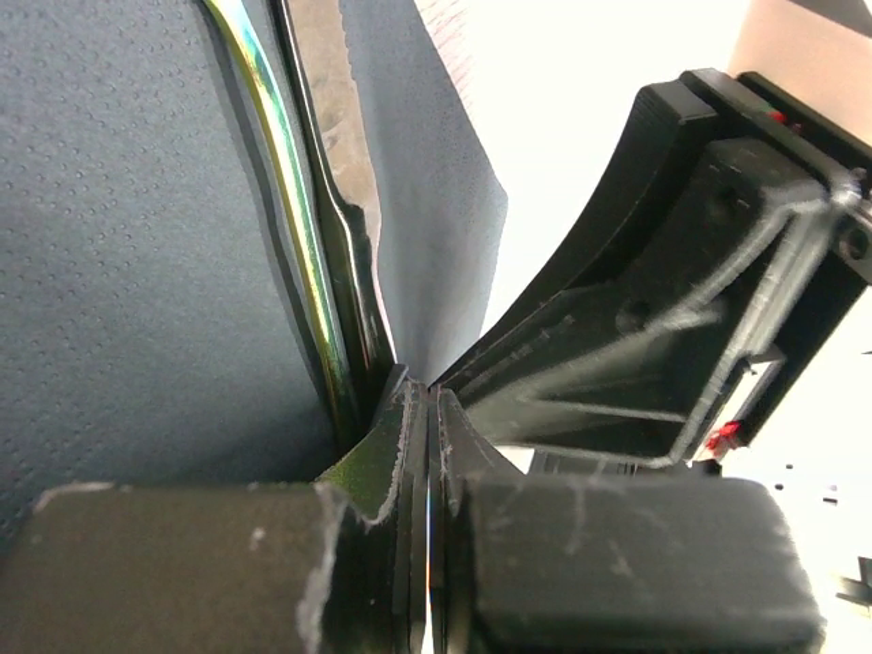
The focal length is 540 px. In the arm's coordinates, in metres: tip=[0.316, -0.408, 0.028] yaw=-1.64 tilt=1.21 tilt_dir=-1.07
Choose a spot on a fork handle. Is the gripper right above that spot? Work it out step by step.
Fork handle: pixel (290, 205)
Where the gripper would land: (390, 388)
Gap right in the picture ≈ -0.037 m
Gap up in the picture ≈ 0.056 m
Picture right, in the arm's axes = (cos(yaw), sin(yaw)) = (cos(-1.64), sin(-1.64)) = (-0.069, -0.998)
Picture up, in the arm's axes = (-sin(yaw), cos(yaw)) = (0.998, -0.069)
Move = gap right × picture right + gap up × picture up = -0.037 × (-0.069, -0.998) + 0.056 × (0.998, -0.069) = (0.058, 0.033) m
New position = tip + move = (0.316, -0.408) + (0.058, 0.033) = (0.374, -0.375) m
Length of the move = √(0.058² + 0.033²) = 0.067 m
Lined up (within 0.02 m)? 0.067 ≥ 0.02, so no
